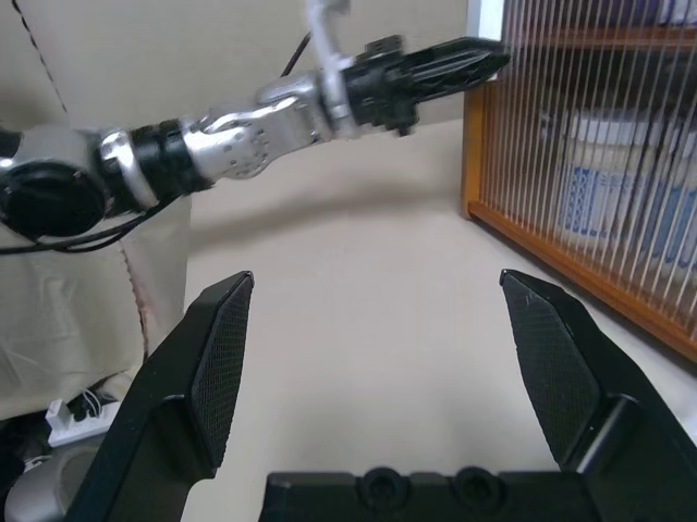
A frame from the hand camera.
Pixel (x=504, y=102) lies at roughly 33.3 centimetres from the camera.
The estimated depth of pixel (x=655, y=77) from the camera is 21.6 centimetres.
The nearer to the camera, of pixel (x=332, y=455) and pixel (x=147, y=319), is pixel (x=332, y=455).
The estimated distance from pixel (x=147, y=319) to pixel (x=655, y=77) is 122.2 centimetres.
